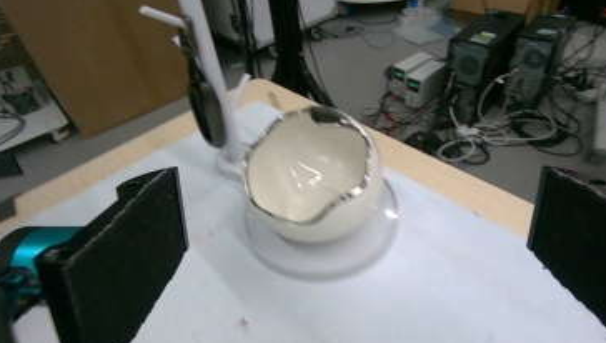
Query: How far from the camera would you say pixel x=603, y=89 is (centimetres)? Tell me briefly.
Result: The photo places pixel x=603, y=89 at a depth of 159 cm.
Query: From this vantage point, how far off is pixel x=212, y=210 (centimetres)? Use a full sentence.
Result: Seen from the camera, pixel x=212, y=210 lies at a depth of 43 cm.
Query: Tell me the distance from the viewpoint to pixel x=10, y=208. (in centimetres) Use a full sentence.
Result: From where the picture was taken, pixel x=10, y=208 is about 50 cm away.
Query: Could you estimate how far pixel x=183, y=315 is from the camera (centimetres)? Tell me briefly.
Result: The depth at pixel x=183, y=315 is 34 cm.
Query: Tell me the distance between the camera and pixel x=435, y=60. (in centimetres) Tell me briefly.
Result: Judging by eye, pixel x=435, y=60 is 173 cm from the camera.
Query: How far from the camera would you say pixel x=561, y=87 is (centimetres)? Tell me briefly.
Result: Pixel x=561, y=87 appears at a camera distance of 166 cm.
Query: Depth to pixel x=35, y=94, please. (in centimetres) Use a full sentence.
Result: In this image, the depth of pixel x=35, y=94 is roughly 190 cm.
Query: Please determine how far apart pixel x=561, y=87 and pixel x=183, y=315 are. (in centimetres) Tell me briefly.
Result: The distance separating pixel x=561, y=87 and pixel x=183, y=315 is roughly 196 cm.
